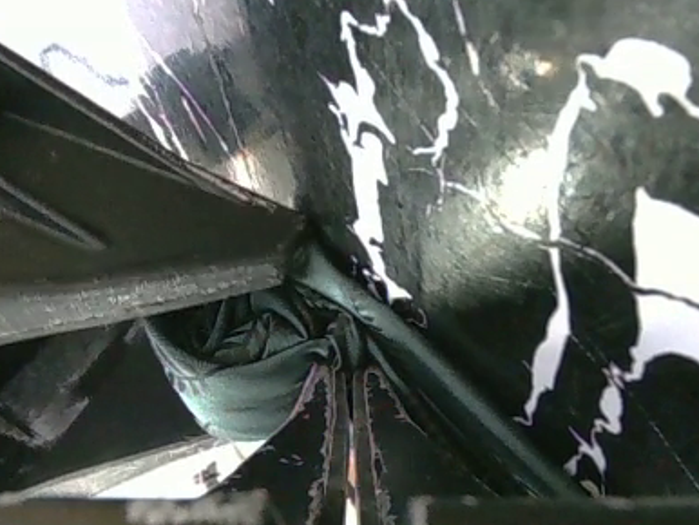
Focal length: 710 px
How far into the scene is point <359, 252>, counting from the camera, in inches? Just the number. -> 4.8
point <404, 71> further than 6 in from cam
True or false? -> False
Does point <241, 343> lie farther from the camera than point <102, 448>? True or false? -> False
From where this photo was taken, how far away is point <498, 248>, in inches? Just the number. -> 3.2
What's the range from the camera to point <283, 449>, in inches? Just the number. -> 3.7
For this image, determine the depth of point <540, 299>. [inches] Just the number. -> 3.2
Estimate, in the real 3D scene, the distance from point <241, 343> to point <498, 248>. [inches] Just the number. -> 3.1
